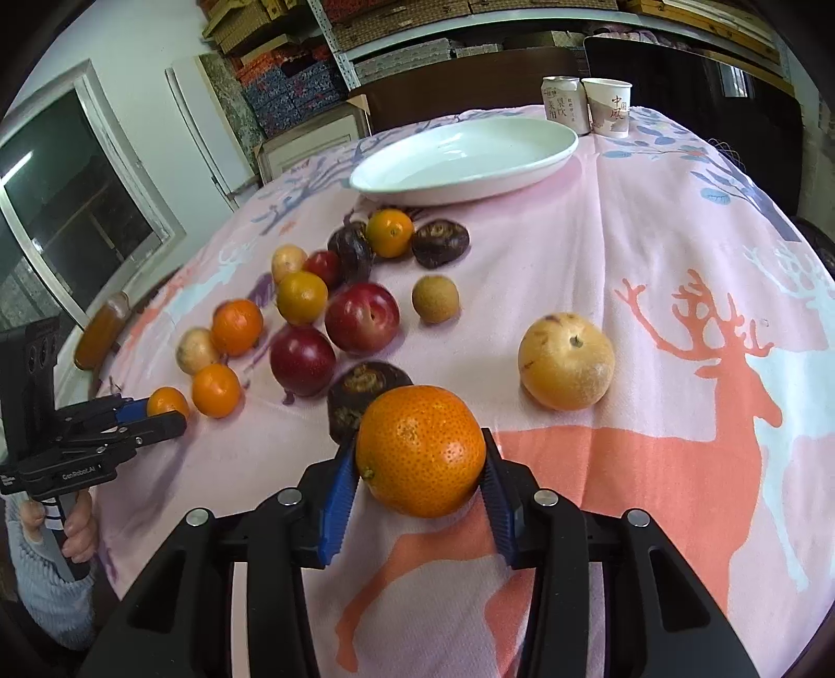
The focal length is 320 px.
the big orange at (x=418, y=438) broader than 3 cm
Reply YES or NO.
YES.
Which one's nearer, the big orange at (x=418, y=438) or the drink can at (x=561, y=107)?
big orange
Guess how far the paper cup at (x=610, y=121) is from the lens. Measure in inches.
11.3
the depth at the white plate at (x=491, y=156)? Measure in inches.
12.6
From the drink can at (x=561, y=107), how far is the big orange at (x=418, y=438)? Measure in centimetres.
46.1
